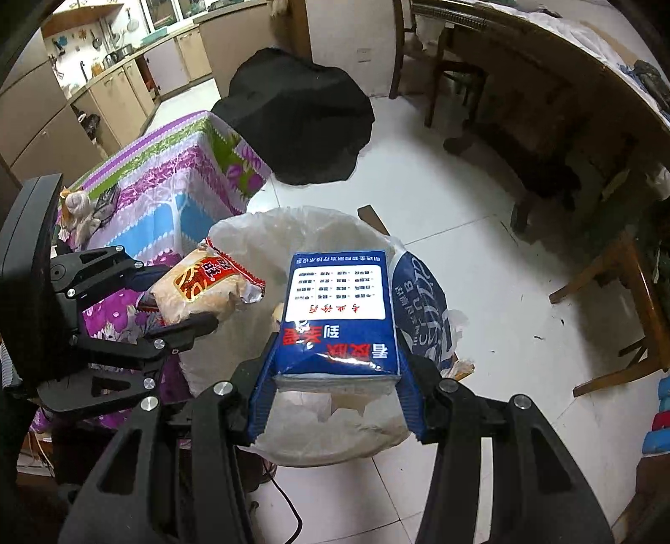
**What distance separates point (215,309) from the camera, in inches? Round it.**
Roughly 6 in from the viewpoint.

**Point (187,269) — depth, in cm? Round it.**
Around 16 cm.

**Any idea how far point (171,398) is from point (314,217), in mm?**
Around 231 mm, point to point.

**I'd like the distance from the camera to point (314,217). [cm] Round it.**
Its depth is about 27 cm.

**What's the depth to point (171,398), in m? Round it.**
Around 0.18 m.

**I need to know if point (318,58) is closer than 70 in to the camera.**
yep

